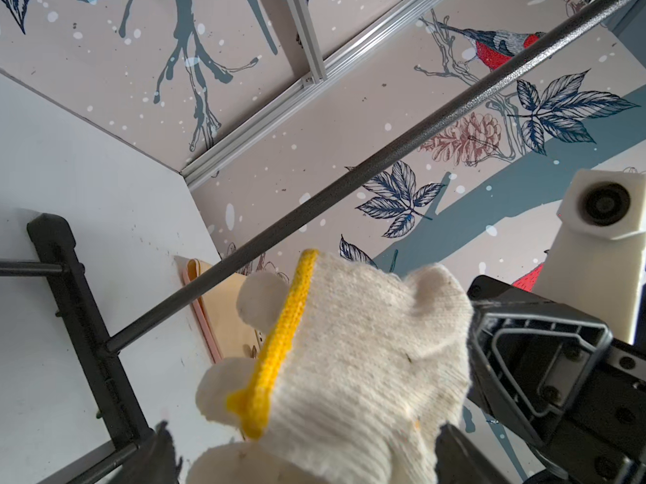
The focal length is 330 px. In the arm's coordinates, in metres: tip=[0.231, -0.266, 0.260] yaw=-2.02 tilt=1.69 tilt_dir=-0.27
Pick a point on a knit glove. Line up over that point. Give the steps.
Knit glove: pixel (354, 385)
Going straight down, the gripper lands: below the picture
Offset right in the picture ≈ 0.001 m
Offset up in the picture ≈ 0.010 m
Picture right, in the arm's axes = (cos(yaw), sin(yaw)) = (cos(-2.02), sin(-2.02)) = (-0.434, -0.901)
Picture up, in the arm's axes = (-sin(yaw), cos(yaw)) = (0.901, -0.434)
Move = offset right · picture right + offset up · picture up = 0.001 · (-0.434, -0.901) + 0.010 · (0.901, -0.434) = (0.009, -0.005) m
Target = tip + move = (0.231, -0.266) + (0.009, -0.005) = (0.240, -0.271) m
Distance to move = √(0.009² + (-0.005)²) = 0.010 m
Lined up already (within 0.02 m)? 0.010 < 0.02, so yes
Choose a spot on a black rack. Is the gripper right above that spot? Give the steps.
Black rack: pixel (98, 346)
Going straight down, the gripper lands: below the picture
Offset right in the picture ≈ -0.039 m
Offset up in the picture ≈ 0.219 m
Picture right, in the arm's axes = (cos(yaw), sin(yaw)) = (cos(-2.02), sin(-2.02)) = (-0.434, -0.901)
Picture up, in the arm's axes = (-sin(yaw), cos(yaw)) = (0.901, -0.434)
Move = offset right · picture right + offset up · picture up = -0.039 · (-0.434, -0.901) + 0.219 · (0.901, -0.434) = (0.214, -0.060) m
Target = tip + move = (0.231, -0.266) + (0.214, -0.060) = (0.445, -0.326) m
Distance to move = √(0.214² + (-0.060)²) = 0.222 m
Lined up (within 0.02 m)? 0.222 ≥ 0.02, so no
